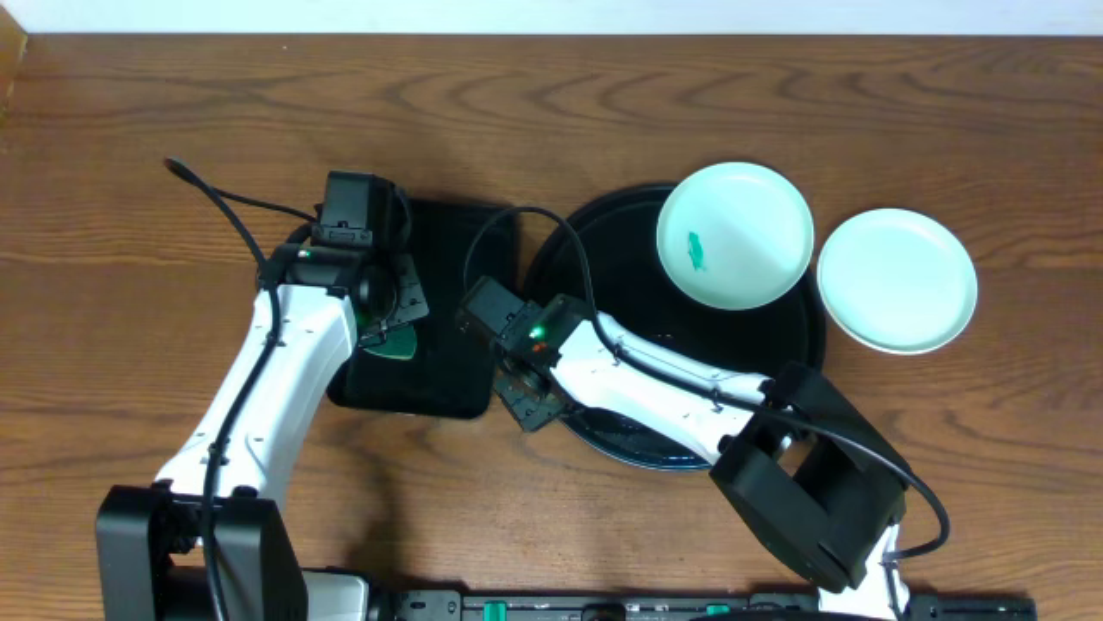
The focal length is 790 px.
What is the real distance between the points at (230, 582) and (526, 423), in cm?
41.1
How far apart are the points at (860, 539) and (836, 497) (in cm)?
2.9
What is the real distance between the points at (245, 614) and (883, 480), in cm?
38.4
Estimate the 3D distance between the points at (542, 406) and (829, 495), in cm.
36.4
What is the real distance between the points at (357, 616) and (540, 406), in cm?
26.3
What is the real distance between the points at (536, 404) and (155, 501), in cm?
43.3
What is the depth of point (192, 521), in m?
0.45
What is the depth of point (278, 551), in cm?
43.6
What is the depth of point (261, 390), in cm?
48.7
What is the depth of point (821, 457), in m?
0.51
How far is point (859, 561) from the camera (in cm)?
49.3
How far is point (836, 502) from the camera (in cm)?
48.9
